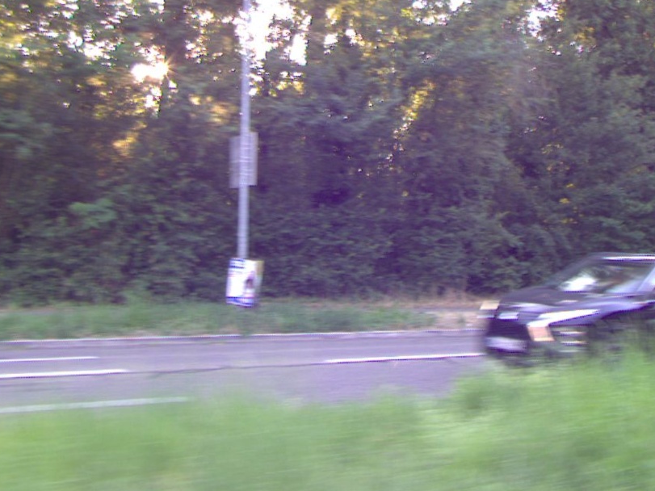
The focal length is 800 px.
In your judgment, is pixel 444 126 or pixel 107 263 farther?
pixel 444 126

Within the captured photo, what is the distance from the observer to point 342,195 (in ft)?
70.1

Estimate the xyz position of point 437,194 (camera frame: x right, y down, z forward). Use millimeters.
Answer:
(3294, -1465, 23840)

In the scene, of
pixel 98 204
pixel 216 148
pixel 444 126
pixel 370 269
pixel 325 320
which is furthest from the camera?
pixel 370 269

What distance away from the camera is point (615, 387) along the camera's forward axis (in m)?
5.75

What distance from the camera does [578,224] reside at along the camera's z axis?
26.1 metres

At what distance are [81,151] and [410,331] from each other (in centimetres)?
968

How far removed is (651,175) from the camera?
30050 millimetres

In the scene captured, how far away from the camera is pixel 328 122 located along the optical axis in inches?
734

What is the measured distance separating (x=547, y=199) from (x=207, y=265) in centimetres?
1160

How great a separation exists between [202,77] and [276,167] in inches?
124

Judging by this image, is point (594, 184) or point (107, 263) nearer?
point (107, 263)

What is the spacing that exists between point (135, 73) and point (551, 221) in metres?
13.6

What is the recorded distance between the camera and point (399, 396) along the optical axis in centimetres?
652

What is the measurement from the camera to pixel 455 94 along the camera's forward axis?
1933 centimetres

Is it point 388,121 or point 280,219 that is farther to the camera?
point 280,219

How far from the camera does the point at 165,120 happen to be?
17721 mm

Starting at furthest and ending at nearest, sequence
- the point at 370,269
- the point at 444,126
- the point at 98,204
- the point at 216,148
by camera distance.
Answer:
the point at 370,269, the point at 444,126, the point at 216,148, the point at 98,204

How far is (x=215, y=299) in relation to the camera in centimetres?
1597

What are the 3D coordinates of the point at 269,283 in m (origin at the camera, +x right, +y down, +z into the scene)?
(-1.54, 0.95, 20.93)

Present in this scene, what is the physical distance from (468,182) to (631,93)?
273 inches

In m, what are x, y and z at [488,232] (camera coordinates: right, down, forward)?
(4.91, -0.38, 24.27)

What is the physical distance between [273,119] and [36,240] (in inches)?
231
